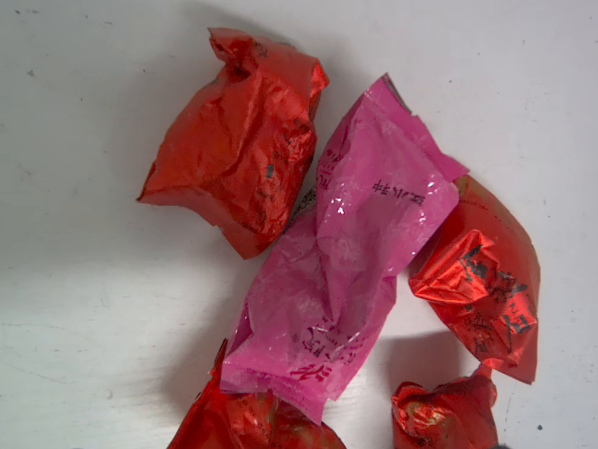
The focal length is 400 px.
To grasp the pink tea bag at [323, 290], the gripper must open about 0.048 m.
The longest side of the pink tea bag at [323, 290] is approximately 0.113 m.
